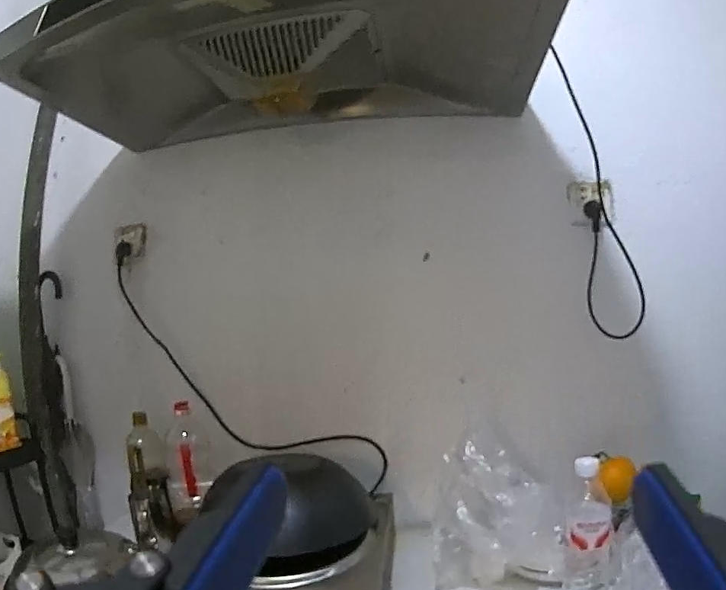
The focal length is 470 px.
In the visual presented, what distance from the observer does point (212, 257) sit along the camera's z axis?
0.96m

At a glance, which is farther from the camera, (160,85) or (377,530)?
(160,85)

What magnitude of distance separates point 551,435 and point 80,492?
1116 mm

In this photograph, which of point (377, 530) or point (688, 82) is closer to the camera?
point (377, 530)

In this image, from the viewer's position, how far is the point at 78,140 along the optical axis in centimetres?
106.6

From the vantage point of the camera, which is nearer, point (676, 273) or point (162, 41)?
point (162, 41)

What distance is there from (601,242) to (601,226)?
0.107ft

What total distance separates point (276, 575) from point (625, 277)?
0.81m

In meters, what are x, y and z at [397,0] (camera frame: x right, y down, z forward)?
(0.027, -0.415, 0.564)

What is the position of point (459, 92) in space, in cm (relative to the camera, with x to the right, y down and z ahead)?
(17.0, -39.3, 82.8)

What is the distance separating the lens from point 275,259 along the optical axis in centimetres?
93.5

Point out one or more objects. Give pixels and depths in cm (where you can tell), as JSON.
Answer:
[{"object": "black wok", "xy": [299, 514], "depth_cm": 62.2}, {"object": "lone orange", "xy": [614, 476]}, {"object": "clear bag", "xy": [481, 521]}, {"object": "water bottle", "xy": [587, 537]}, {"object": "range hood", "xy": [307, 18], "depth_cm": 63.6}]

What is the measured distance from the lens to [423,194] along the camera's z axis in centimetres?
89.5

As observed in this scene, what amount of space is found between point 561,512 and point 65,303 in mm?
1180

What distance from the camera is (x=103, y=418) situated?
38.83 inches

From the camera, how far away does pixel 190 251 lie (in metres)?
0.97

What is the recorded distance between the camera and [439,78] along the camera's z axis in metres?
0.79

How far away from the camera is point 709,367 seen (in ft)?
2.52
